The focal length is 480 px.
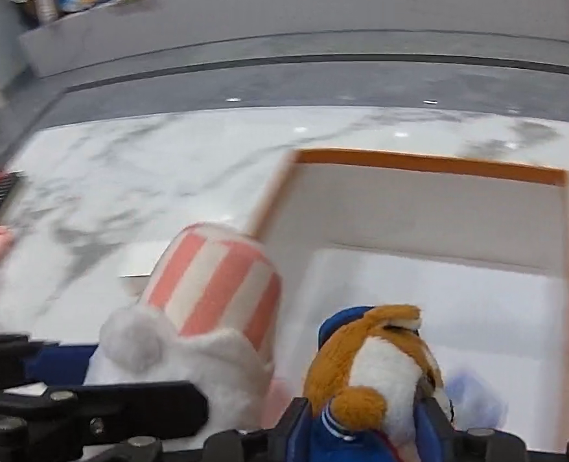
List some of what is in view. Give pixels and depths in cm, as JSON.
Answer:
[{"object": "sailor suit", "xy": [351, 459], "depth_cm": 11.2}]

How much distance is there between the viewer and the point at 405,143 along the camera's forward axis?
550 mm

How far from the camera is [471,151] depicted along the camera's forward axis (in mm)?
509

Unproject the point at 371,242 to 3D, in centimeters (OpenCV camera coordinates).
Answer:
(8.2, 1.0, 45.3)

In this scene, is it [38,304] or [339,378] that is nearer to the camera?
[339,378]

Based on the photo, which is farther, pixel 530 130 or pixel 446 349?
pixel 530 130

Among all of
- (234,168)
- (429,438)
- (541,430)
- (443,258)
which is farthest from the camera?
(234,168)

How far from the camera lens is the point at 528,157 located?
1.561 ft

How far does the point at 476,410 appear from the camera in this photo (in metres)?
0.31

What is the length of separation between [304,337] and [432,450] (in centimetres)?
31.1

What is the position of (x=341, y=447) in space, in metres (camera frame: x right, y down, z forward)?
(0.013, 0.056, 0.115)

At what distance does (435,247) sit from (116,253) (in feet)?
1.20

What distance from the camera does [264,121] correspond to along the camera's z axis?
66.5 cm

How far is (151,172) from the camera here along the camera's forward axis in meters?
0.66

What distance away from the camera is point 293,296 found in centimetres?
43.7

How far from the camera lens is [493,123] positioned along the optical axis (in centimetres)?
53.6

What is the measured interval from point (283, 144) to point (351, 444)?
523 mm

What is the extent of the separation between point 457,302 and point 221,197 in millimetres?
304
